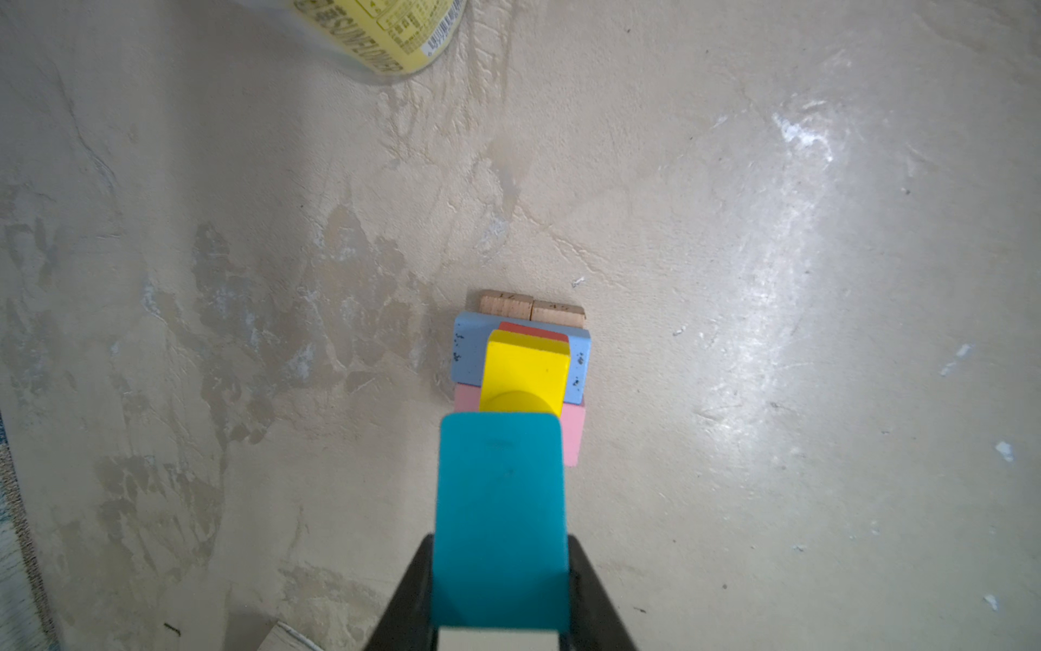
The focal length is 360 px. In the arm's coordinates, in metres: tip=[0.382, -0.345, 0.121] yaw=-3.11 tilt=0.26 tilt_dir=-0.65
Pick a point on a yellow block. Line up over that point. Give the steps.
Yellow block: pixel (534, 355)
Spot straight below the gripper: (497, 525)
Offset right in the picture: about 0.004 m
Offset up in the picture: about 0.026 m
Picture right, in the arm's axes = (cos(yaw), sin(yaw)) = (cos(-3.11), sin(-3.11)) = (-1.000, -0.032)
Picture up, in the arm's axes = (-sin(yaw), cos(yaw)) = (0.032, -1.000)
Move = offset right * picture right + offset up * picture up = 0.004 * (-1.000, -0.032) + 0.026 * (0.032, -1.000) = (-0.003, -0.026) m
Goal = tip + move = (0.382, -0.345) + (-0.003, -0.026) = (0.379, -0.371) m
Distance to move = sqrt((-0.003)^2 + (-0.026)^2) = 0.026 m
Lined up already (within 0.02 m)? 0.026 >= 0.02, so no
